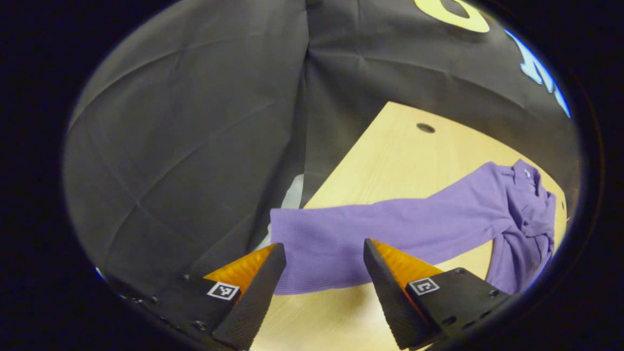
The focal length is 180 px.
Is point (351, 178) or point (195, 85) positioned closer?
point (351, 178)

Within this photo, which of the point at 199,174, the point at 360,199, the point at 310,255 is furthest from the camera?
the point at 199,174

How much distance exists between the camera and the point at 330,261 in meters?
0.18

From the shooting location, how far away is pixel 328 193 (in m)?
0.26

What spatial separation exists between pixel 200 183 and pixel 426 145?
684mm

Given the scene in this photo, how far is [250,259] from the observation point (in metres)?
0.12

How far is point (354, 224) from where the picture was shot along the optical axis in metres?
0.21

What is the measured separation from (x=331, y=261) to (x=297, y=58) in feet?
2.76

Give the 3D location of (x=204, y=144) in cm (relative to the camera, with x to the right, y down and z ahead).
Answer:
(-35.3, -11.1, 47.8)

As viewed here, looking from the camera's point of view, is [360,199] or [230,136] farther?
[230,136]

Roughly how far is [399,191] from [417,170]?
0.08m

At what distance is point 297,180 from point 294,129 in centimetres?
32.7

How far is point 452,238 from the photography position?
0.17m

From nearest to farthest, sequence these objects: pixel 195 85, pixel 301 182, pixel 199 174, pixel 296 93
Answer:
pixel 195 85
pixel 199 174
pixel 296 93
pixel 301 182

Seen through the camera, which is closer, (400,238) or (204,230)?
(400,238)

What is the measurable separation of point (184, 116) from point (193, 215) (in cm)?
38.3

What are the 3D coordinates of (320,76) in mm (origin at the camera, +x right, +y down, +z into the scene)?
(36, -541, 704)

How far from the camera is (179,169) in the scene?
0.43m

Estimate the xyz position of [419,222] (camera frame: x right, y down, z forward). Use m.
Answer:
(0.150, 0.076, 0.200)

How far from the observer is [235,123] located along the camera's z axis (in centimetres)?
54.4

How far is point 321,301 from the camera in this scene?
14.2cm

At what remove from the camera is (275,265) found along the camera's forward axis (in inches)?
4.96

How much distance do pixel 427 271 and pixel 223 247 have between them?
2.624 feet
